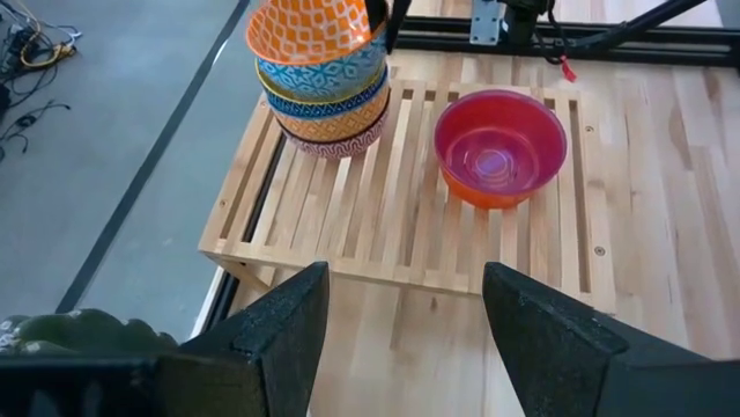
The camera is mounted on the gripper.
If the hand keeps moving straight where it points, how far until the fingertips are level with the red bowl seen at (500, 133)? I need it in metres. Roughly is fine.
0.30 metres

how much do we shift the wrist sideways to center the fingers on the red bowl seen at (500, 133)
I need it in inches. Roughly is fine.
Right by 5 inches

